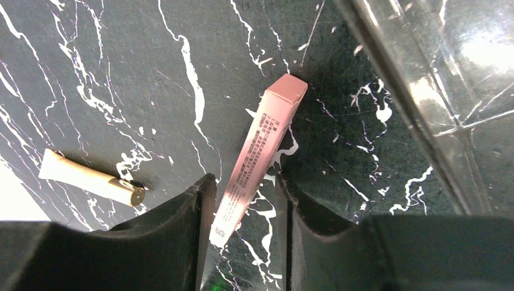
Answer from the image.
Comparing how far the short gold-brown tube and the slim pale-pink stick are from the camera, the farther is the short gold-brown tube.
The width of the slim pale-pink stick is fifteen millimetres.
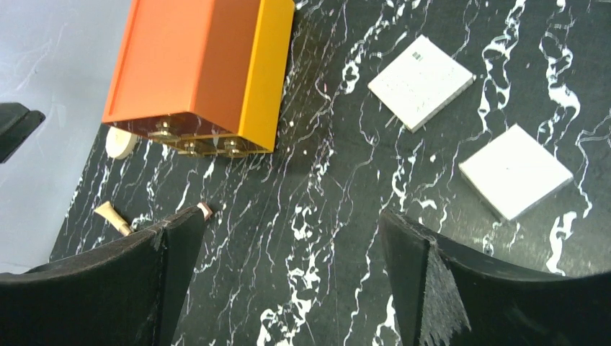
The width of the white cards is seventy-nine millimetres.
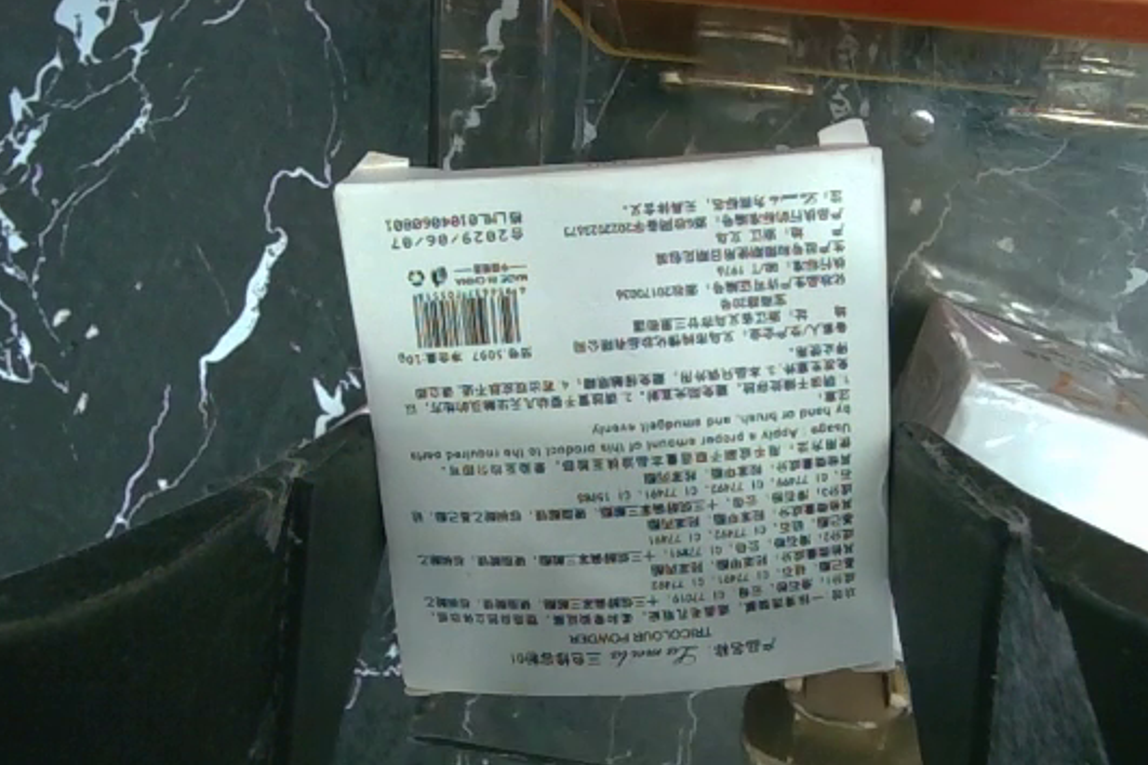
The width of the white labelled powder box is seventy-three millimetres.
